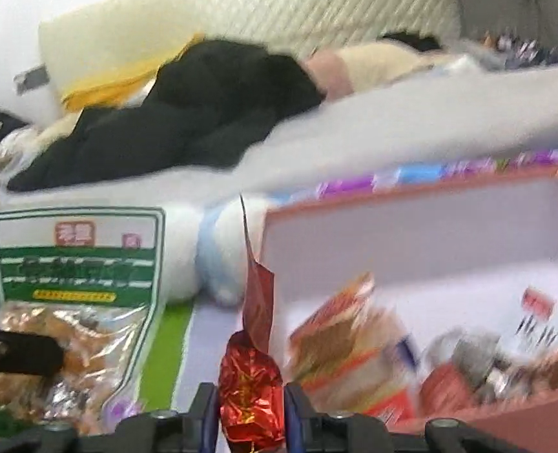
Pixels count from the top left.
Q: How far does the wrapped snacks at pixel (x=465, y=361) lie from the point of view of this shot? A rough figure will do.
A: The distance from the camera to the wrapped snacks at pixel (x=465, y=361) is 36 centimeters.
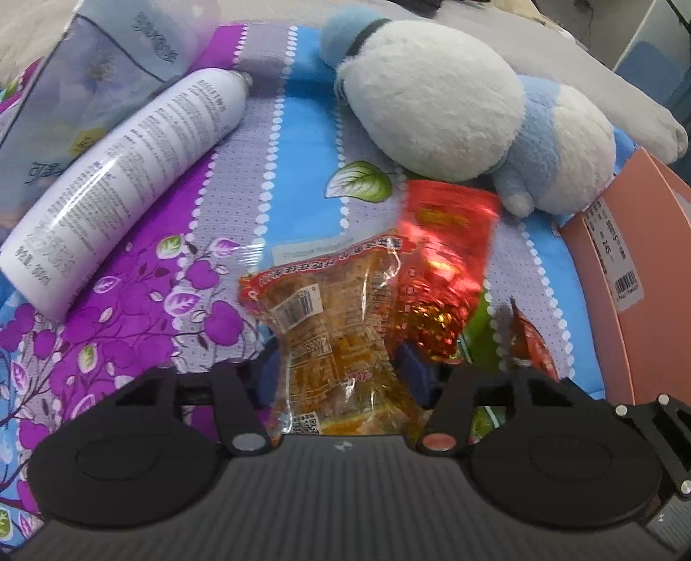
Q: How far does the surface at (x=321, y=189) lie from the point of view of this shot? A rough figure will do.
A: The distance from the camera to the surface at (x=321, y=189) is 21 centimeters.
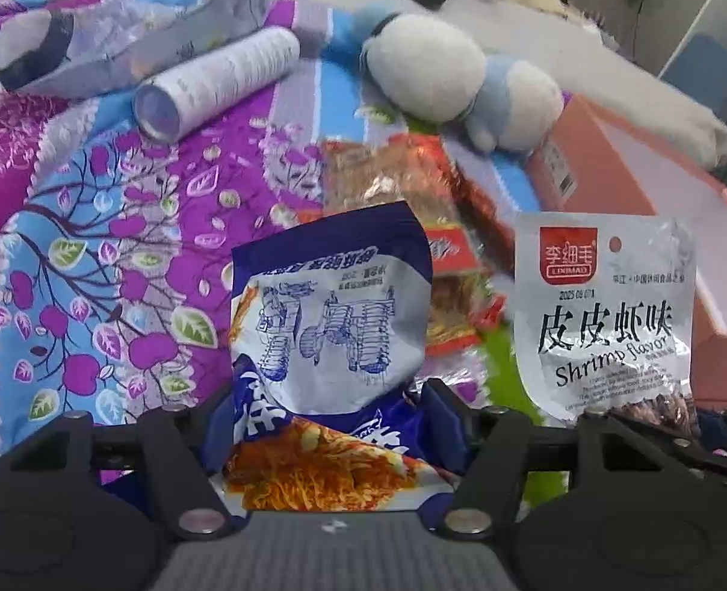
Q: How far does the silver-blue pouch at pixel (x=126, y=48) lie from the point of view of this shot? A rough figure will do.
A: The distance from the camera to the silver-blue pouch at pixel (x=126, y=48) is 29 centimeters.
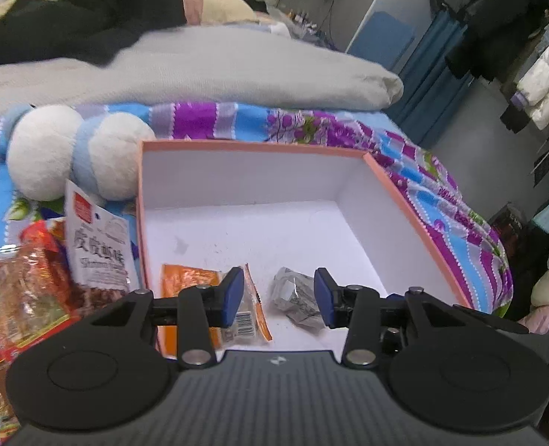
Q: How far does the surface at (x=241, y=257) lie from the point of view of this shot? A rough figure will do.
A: The distance from the camera to the surface at (x=241, y=257) is 36 centimeters.
